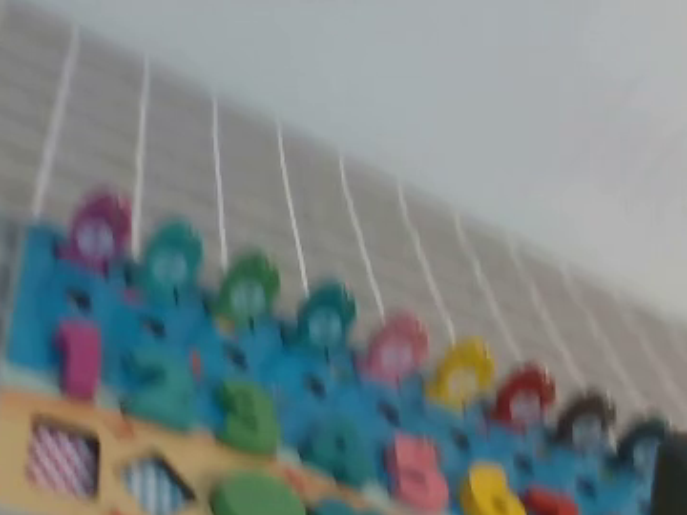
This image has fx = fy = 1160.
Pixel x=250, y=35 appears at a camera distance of 75.9 cm.
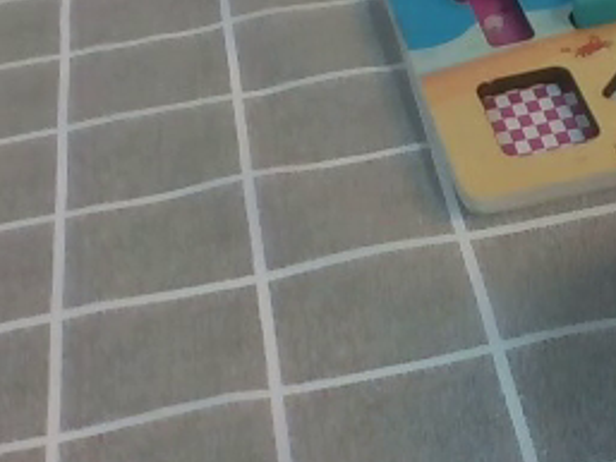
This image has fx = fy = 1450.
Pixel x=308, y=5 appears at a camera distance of 44.0 cm.
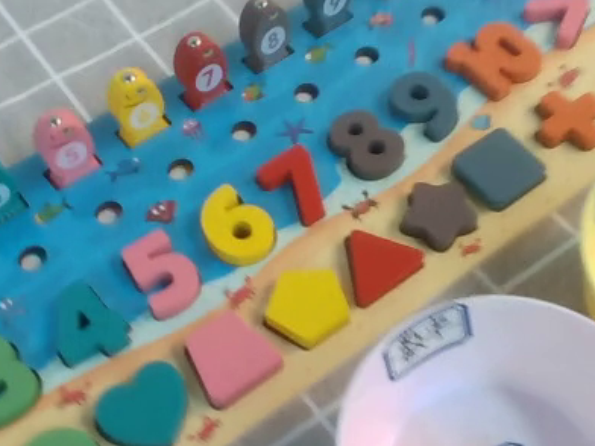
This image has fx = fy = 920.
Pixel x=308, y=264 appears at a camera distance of 41.7 cm.
